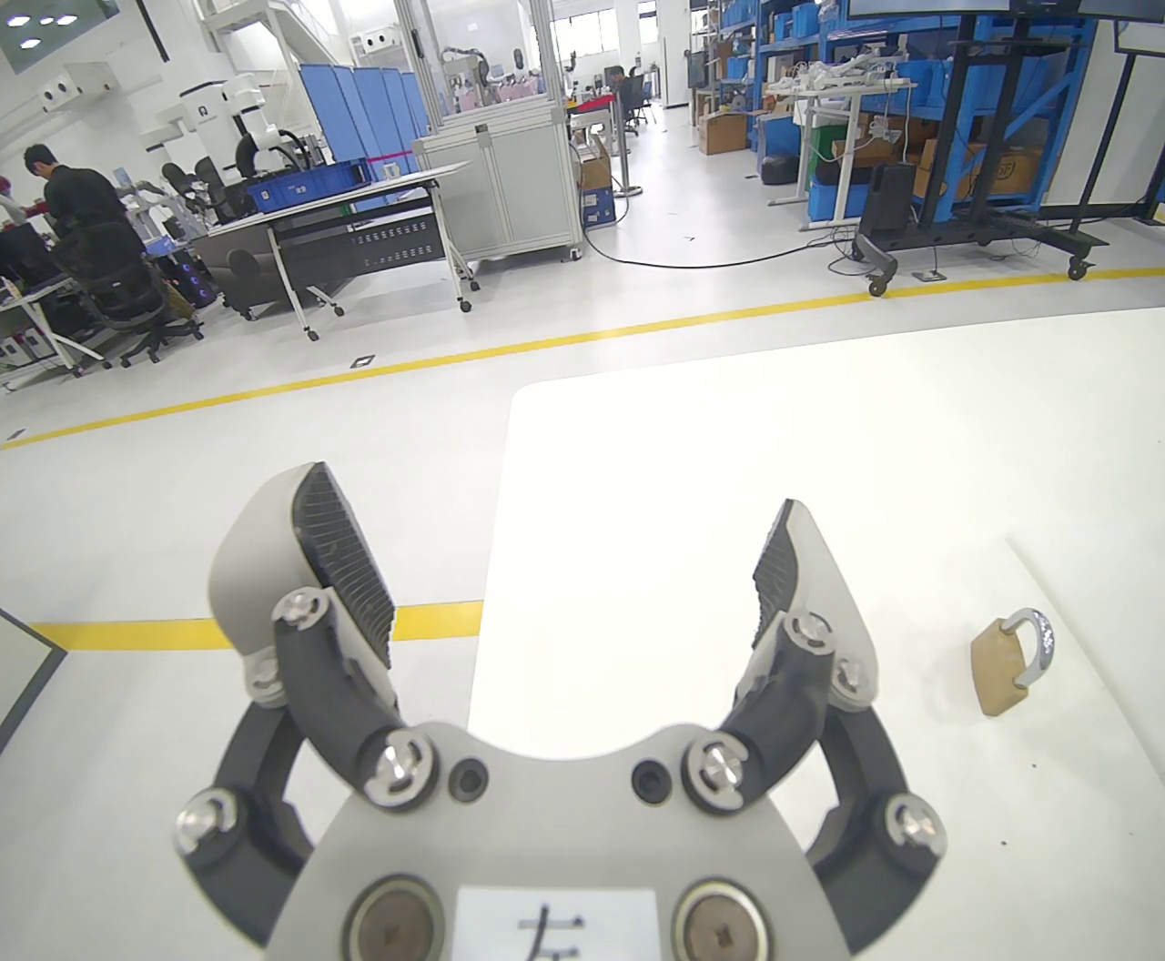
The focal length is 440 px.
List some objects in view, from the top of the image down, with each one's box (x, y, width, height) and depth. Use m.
blue plastic bin: [792, 3, 27, 35]; 2.982 m
blue plastic bin: [774, 13, 19, 27]; 3.413 m
black monitor stand: [853, 15, 254, 281]; 1.948 m
white desk: [768, 77, 149, 153]; 2.602 m
cardboard box: [699, 113, 48, 42]; 4.801 m
cardboard box: [832, 134, 69, 33]; 2.386 m
cardboard box: [914, 139, 128, 61]; 2.067 m
blue plastic bin: [248, 160, 125, 52]; 2.196 m
blue plastic bin: [807, 177, 61, 45]; 2.681 m
blue plastic bin: [581, 187, 34, 41]; 3.420 m
black office chair: [52, 222, 151, 145]; 2.833 m
white desk: [469, 309, 696, 652]; 0.371 m
brass padlock: [971, 608, 84, 108]; 0.220 m

